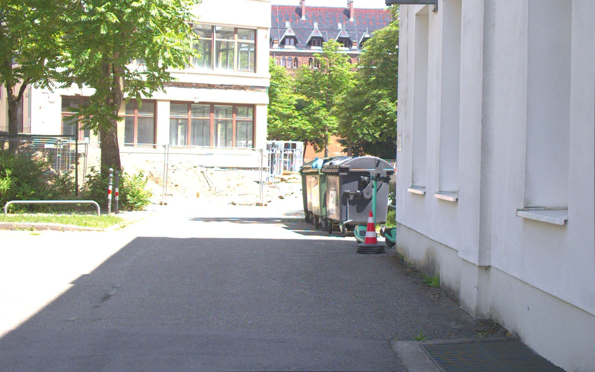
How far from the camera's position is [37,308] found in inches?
396

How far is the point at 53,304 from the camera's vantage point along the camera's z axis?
34.0ft

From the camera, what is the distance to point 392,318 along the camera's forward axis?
9.64 metres

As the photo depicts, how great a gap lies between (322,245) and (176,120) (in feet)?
131

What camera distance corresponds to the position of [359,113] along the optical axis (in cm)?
6868

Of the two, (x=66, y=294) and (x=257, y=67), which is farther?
(x=257, y=67)

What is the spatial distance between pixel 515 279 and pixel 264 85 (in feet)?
165

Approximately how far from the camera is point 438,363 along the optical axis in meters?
7.65

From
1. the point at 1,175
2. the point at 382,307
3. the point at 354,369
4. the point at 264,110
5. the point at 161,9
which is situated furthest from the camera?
the point at 264,110

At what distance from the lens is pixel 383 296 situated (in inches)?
436

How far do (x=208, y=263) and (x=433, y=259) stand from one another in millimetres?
3126

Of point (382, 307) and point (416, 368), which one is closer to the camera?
point (416, 368)

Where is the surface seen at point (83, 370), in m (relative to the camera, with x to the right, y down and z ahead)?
(-1.45, 1.28, 7.27)

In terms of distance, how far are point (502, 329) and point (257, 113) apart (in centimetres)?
5176

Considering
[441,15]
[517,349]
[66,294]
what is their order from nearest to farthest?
[517,349], [66,294], [441,15]

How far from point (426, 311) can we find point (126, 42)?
16.0m

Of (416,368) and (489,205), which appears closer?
(416,368)

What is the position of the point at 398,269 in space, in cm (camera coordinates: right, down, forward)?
(133, 112, 1368)

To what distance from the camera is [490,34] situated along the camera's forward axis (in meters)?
9.23

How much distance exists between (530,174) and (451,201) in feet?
10.0

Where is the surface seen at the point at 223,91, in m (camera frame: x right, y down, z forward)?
(-3.88, -4.85, 57.19)

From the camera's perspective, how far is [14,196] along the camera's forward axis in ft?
82.7

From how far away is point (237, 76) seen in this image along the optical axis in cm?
5751
